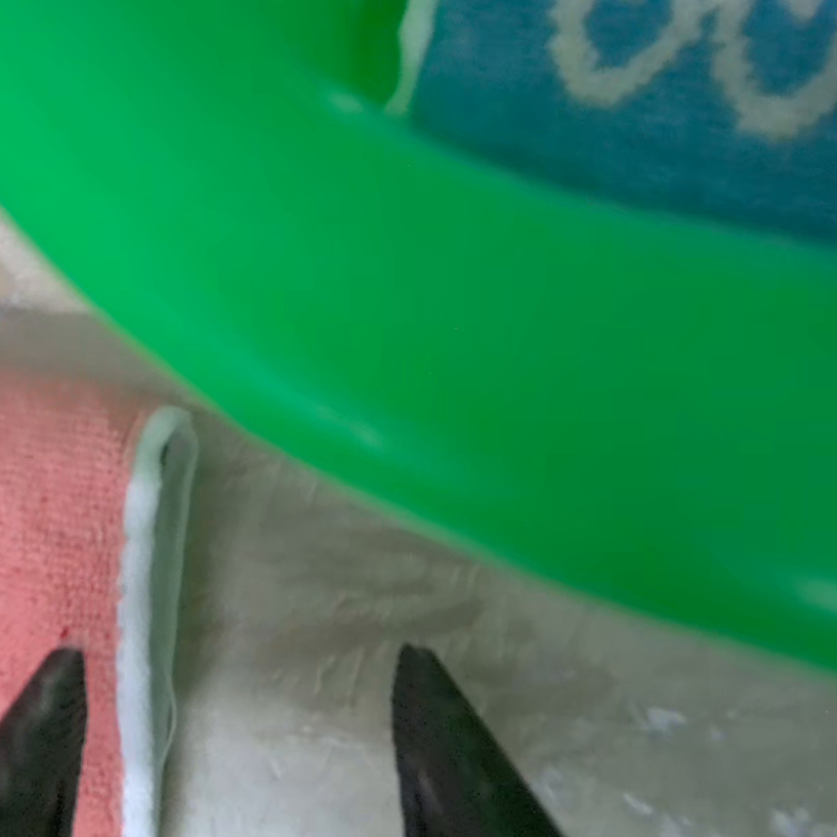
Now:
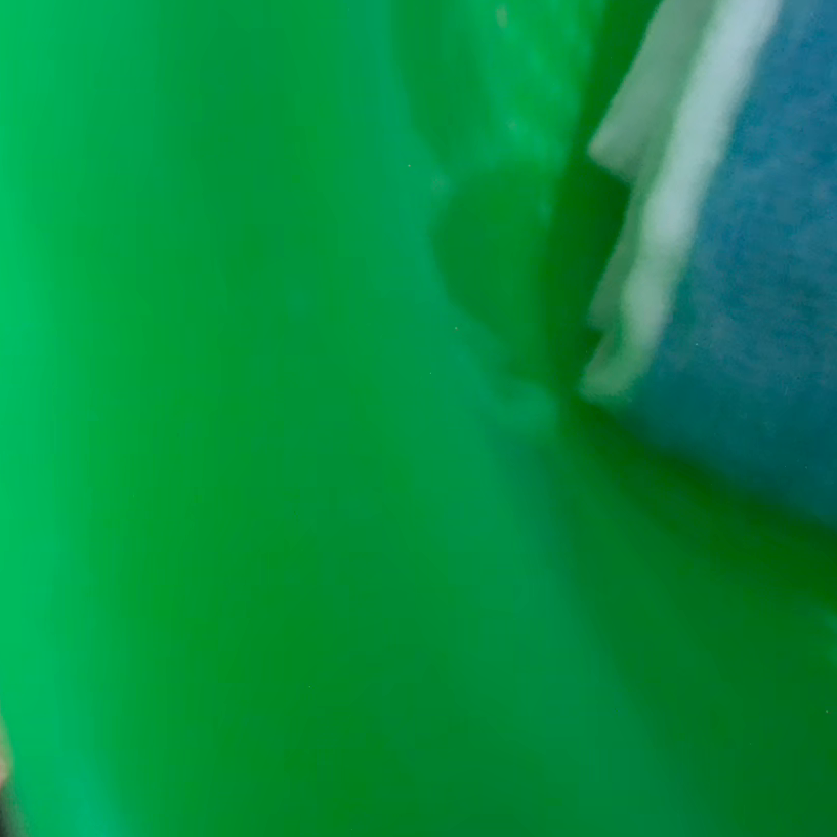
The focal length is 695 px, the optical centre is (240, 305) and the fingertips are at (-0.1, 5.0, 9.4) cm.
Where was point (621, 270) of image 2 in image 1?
[401, 17]
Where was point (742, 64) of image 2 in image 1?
out of view
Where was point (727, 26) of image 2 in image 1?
out of view
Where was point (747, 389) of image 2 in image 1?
[484, 82]
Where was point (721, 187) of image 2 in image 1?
out of view
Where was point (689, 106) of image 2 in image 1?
out of view
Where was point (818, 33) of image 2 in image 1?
out of view
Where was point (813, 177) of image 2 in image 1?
out of view
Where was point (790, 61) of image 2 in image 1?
out of view
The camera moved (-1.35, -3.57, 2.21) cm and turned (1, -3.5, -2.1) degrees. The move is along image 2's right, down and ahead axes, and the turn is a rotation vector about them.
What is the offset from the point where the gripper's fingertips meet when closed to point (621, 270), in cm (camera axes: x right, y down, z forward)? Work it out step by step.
In image 1: (401, 17)
Lens distortion: small, but non-square pixels can throw off triangulation
Estimated depth ≈ 8.7 cm
Right of the camera = (x − centre x) × depth / focal length = (621 − 240) × 8.7 / 695 = 4.8 cm
Down from the camera = (y − centre y) × depth / focal length = (270 − 305) × 8.7 / 695 = -0.4 cm
From the fingertips = (right, down, depth) − fingertips = (4.8, -0.4, 8.7) − (-0.1, 5.0, 9.4) = (4.9, -5.4, -0.7) cm
Would closing now pinch that exact spot? no
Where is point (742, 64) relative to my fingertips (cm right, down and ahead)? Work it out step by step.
In image 1: out of view, so can't triangulate
Estimated depth ≈ 7.8 cm
Right of the camera ≈ 5.7 cm
Down from the camera ≈ -2.5 cm
From the fingertips = (right, down, depth) − fingertips = (5.7, -2.5, 7.8) − (-0.1, 5.0, 9.4) = (5.8, -7.5, -1.6) cm
Would closing now pinch that exact spot? no
